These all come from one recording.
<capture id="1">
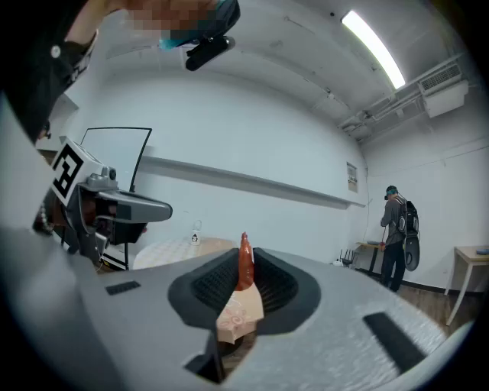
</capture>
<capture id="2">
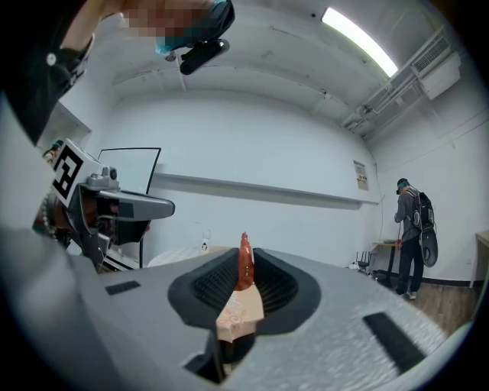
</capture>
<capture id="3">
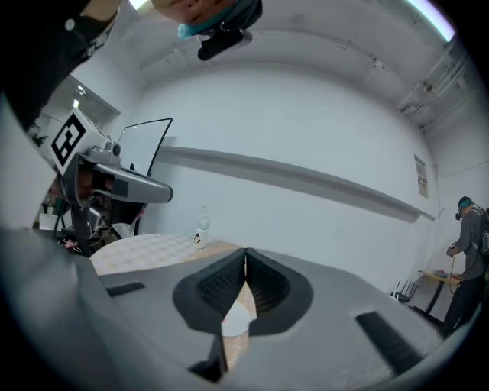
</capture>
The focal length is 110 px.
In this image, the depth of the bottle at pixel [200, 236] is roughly 0.7 meters.
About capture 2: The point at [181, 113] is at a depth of 1.4 meters.
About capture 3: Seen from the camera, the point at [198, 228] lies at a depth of 0.7 meters.
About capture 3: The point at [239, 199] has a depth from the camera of 1.0 meters.
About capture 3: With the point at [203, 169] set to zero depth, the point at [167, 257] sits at -0.7 meters.
